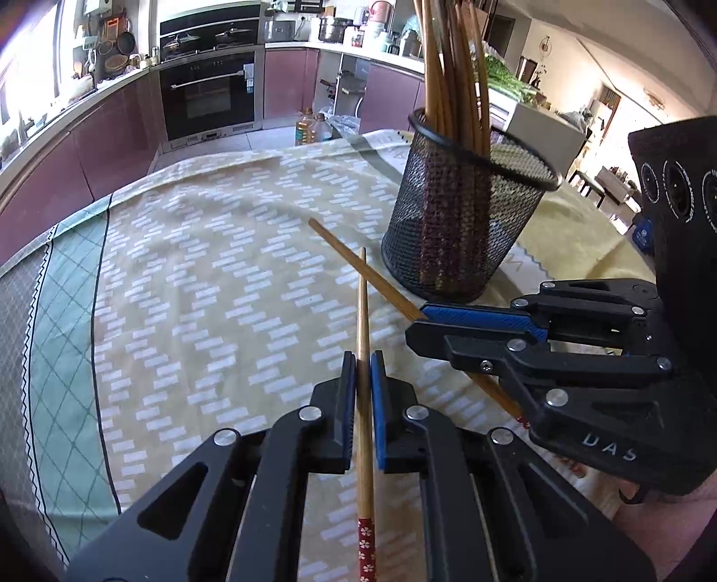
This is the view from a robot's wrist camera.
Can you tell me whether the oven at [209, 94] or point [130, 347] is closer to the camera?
Between point [130, 347] and the oven at [209, 94], the nearer to the camera turns out to be point [130, 347].
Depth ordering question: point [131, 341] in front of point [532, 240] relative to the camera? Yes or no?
Yes.
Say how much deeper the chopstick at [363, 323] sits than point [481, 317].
Along the optical axis, the chopstick at [363, 323] is offset behind point [481, 317] by 26 millimeters.
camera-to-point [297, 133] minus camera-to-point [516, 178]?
With point [516, 178] set to zero depth, point [297, 133] sits at 1526 millimeters.
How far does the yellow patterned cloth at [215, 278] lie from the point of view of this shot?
The camera sees the yellow patterned cloth at [215, 278] at a depth of 156 millimeters.
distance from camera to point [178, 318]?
The depth of point [178, 318] is 134 millimeters.
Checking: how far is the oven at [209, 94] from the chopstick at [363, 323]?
The real-world distance between the oven at [209, 94] and the chopstick at [363, 323] is approximately 2334 millimeters.
